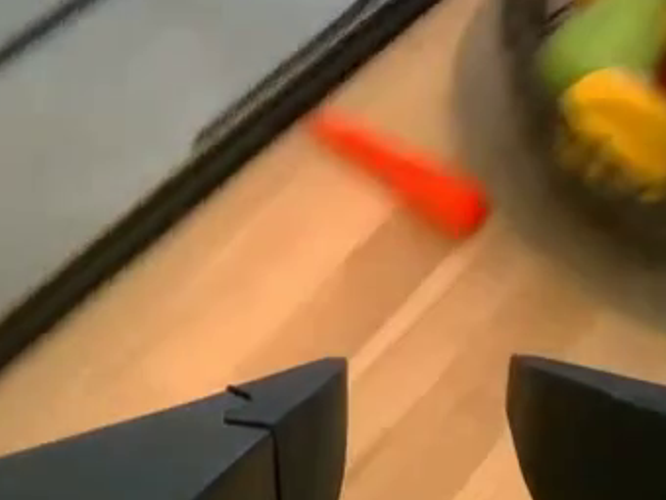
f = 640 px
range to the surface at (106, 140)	149 cm
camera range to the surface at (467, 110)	47 cm
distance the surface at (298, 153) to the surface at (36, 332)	20 cm
